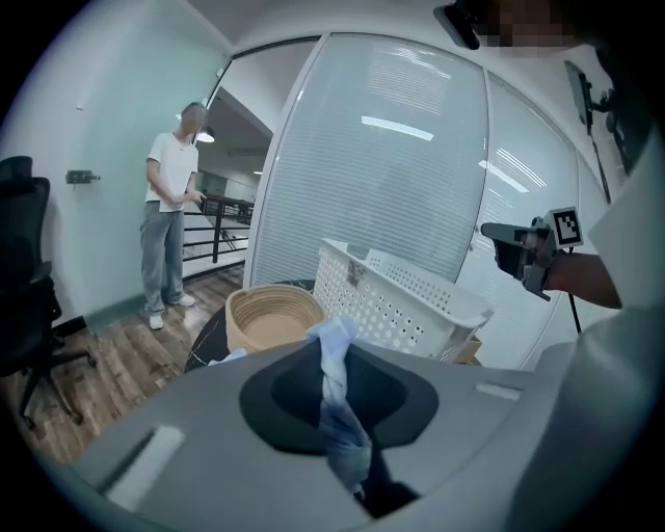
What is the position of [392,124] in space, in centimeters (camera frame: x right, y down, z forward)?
(30.1, -70.9, 60.5)

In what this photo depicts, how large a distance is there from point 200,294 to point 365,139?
193.0 cm

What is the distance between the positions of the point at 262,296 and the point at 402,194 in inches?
28.47

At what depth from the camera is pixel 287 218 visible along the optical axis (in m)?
0.800

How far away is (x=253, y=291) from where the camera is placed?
302mm

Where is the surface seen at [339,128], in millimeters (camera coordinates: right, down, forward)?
(35, -701, 656)

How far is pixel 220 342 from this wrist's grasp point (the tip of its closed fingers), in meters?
0.273

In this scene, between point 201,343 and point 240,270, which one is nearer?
point 201,343

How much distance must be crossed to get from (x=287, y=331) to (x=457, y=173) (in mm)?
986

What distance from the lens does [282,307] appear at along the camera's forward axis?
366 millimetres

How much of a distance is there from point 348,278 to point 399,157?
2.349ft

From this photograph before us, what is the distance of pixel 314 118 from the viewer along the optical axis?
2.174ft

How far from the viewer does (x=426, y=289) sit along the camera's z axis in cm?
37.7

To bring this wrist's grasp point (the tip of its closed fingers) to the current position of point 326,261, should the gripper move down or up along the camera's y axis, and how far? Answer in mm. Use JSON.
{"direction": "up", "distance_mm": 61}

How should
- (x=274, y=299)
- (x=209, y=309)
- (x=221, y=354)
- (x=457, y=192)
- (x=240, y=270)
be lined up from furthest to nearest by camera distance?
(x=240, y=270) → (x=209, y=309) → (x=457, y=192) → (x=274, y=299) → (x=221, y=354)

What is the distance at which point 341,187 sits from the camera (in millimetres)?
721

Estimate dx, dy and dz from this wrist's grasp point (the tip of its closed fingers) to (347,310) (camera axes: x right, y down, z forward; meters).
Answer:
(0.020, 0.030, 0.169)

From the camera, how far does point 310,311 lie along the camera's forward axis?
1.167ft

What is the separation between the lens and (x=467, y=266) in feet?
2.169

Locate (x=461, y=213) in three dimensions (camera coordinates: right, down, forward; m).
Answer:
(0.644, -0.254, 0.631)

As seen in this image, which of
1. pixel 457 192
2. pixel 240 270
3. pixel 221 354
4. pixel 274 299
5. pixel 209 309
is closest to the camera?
pixel 221 354

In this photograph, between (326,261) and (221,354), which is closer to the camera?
(221,354)

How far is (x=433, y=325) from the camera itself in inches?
5.51

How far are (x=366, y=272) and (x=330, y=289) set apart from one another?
0.393ft

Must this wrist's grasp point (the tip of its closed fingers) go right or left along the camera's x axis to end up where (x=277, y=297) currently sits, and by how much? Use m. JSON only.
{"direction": "left", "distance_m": 0.136}

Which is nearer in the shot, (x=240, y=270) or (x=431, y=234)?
(x=431, y=234)

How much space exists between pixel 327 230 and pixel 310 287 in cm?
32.3
